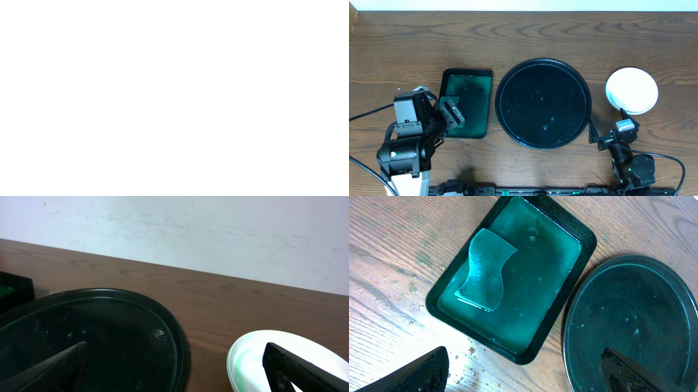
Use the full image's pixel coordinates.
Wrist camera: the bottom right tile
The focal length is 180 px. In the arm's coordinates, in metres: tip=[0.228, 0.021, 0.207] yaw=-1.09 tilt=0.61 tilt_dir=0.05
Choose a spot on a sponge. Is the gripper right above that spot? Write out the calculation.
Sponge: at (485, 269)
Going straight down, the gripper lands at: (488, 325)
Gap right in the picture ≈ -0.010 m
Gap up in the picture ≈ 0.087 m
Picture right, in the arm's axes = (cos(yaw), sin(yaw)) = (cos(-1.09), sin(-1.09)) = (0.462, -0.887)
Picture up, in the arm's axes = (-sin(yaw), cos(yaw)) = (0.887, 0.462)
Move = gap right × picture right + gap up × picture up = -0.010 × (0.462, -0.887) + 0.087 × (0.887, 0.462) = (0.073, 0.049) m
Target = tip + move = (0.228, 0.021) + (0.073, 0.049) = (0.301, 0.070) m
Length of the move = √(0.073² + 0.049²) = 0.088 m
Lined up (within 0.02 m)? 0.088 ≥ 0.02, so no
